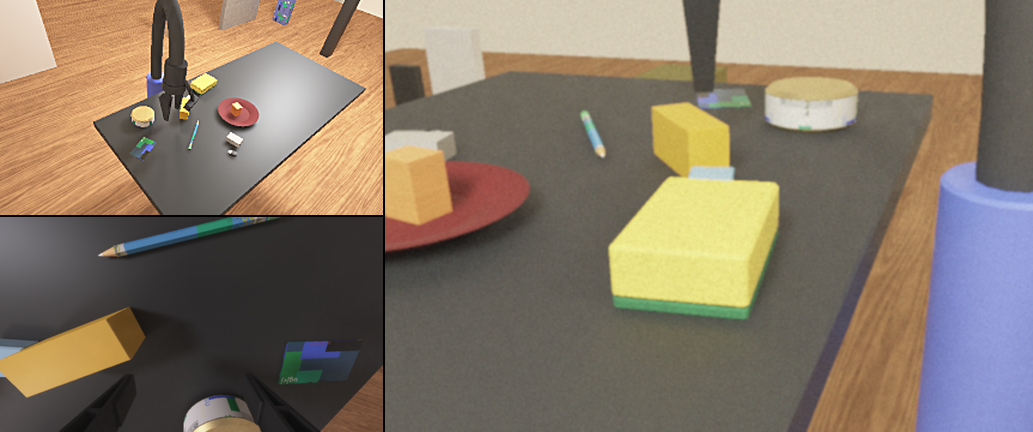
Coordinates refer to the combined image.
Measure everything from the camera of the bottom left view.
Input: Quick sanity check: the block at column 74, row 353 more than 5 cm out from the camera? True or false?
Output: True
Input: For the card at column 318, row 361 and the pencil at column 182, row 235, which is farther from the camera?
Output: The card
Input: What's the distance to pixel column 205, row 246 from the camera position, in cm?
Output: Around 11.1 cm
